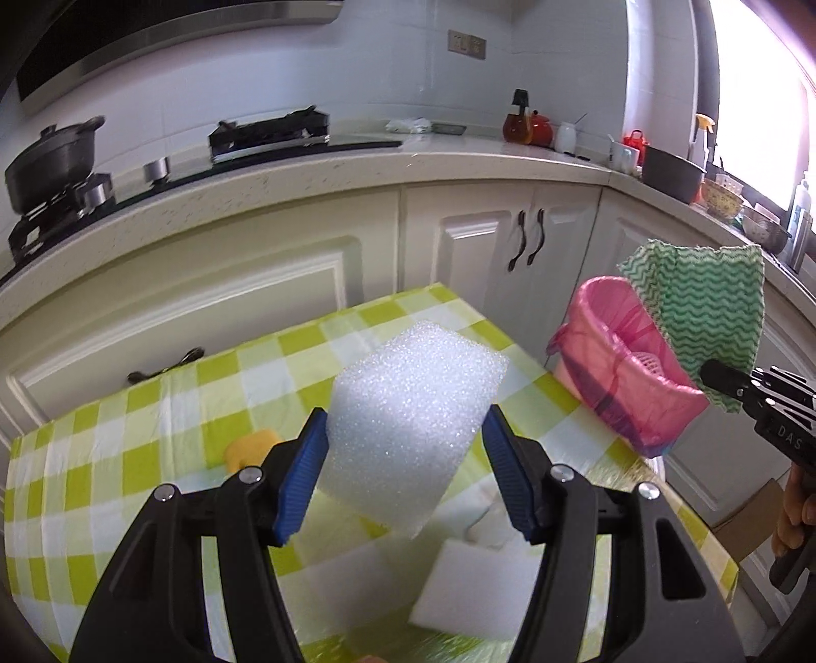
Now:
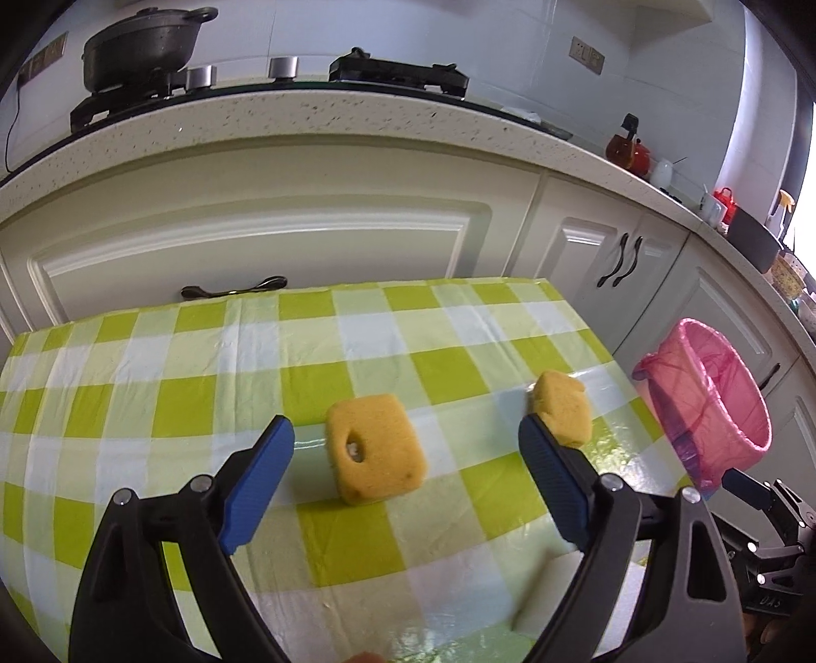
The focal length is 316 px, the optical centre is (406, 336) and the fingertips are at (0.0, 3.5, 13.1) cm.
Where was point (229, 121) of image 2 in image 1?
[116, 241]
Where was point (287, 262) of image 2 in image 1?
[201, 334]
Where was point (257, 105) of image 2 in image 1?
[131, 224]
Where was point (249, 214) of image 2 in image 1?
[158, 305]
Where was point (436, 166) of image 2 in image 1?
[291, 220]
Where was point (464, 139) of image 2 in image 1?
[301, 191]
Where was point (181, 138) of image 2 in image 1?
[89, 263]
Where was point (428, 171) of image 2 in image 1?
[285, 226]
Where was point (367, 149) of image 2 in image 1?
[228, 227]
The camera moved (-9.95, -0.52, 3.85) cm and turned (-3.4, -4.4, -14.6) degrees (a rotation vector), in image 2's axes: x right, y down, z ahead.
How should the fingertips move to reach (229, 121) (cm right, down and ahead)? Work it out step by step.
In image 1: (116, 241)
Lens distortion: too large to triangulate
Depth by eye ≈ 17.6 cm
Right of the camera ≈ -13.9 cm
Down from the camera ≈ -17.0 cm
From the fingertips = (right, down, depth) - fingertips = (-13.9, -17.0, 17.6) - (0.0, 3.5, 13.1) = (-13.9, -20.5, 4.5) cm
Would closing now pinch that exact spot? no
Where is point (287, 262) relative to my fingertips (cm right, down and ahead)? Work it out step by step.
In image 1: (201, 334)
Lens distortion: too large to triangulate
Depth by eye ≈ 32.3 cm
Right of the camera ≈ -13.0 cm
Down from the camera ≈ -8.1 cm
From the fingertips = (right, down, depth) - fingertips = (-13.0, -8.1, 32.3) - (0.0, 3.5, 13.1) = (-13.0, -11.6, 19.2) cm
Would closing now pinch that exact spot? no
